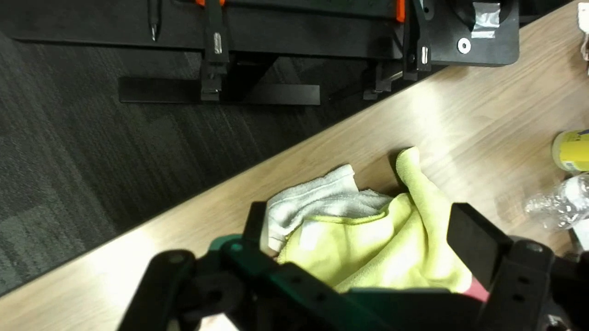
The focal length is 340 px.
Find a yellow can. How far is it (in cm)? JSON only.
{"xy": [573, 151], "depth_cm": 52.9}
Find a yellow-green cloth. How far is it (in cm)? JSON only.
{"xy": [390, 248], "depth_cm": 37.7}
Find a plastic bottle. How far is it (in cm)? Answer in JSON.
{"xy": [559, 202], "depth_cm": 54.7}
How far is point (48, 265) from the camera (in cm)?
97.6
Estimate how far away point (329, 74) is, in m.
1.227
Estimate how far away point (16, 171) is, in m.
0.947
